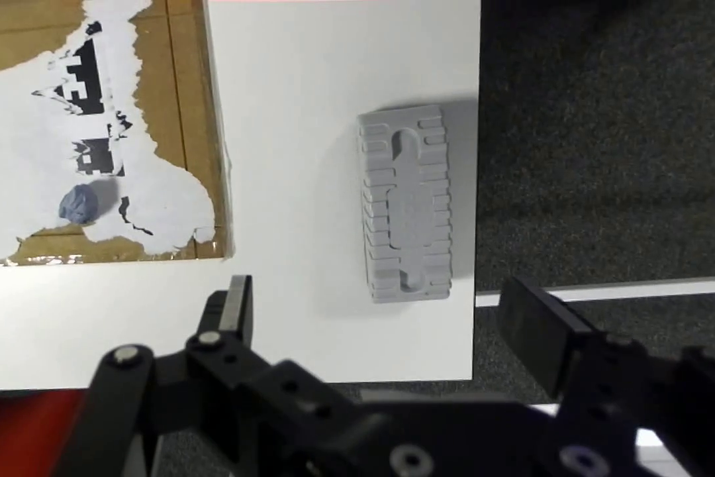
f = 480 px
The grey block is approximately 5.7 centimeters in width.
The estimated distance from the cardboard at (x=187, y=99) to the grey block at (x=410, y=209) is 18.3 centimeters.
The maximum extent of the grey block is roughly 13.4 centimeters.
